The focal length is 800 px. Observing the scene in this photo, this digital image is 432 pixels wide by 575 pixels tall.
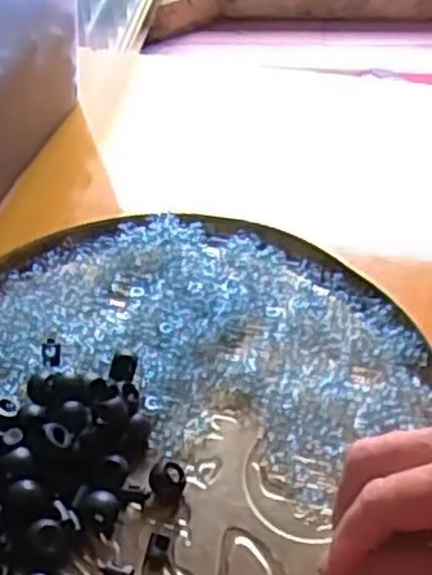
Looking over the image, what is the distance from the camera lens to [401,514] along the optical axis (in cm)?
30.1

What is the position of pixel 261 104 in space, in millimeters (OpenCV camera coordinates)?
(87, -354, 1605)

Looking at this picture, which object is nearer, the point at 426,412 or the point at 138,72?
the point at 426,412

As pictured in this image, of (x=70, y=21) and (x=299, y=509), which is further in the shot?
(x=70, y=21)

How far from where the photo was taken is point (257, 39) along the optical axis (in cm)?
153.8

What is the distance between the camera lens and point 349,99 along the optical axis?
155.4 centimetres

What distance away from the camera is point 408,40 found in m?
1.514

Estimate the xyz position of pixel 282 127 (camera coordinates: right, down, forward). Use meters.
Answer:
(0.131, -0.318, 1.649)

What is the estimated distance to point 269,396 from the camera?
40.9 cm

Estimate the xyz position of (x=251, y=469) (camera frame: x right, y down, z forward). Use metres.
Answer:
(0.017, 0.089, 0.387)

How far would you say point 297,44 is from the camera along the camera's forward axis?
4.971 ft

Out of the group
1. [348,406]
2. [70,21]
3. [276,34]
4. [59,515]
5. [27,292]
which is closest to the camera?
[59,515]

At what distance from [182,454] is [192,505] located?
0.027m

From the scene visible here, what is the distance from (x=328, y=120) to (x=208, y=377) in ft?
4.176

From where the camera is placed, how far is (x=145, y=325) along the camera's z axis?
16.91 inches

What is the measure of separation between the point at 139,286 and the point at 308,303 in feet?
0.308

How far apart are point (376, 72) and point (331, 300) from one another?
44.32 inches

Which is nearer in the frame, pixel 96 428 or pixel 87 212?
pixel 96 428

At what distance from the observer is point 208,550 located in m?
0.361

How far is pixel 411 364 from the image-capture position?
1.376 ft

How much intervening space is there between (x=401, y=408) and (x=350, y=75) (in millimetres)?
1189

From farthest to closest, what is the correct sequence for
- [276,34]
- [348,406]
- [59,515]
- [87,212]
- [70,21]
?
[276,34] > [87,212] > [70,21] > [348,406] > [59,515]

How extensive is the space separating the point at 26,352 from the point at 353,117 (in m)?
1.284
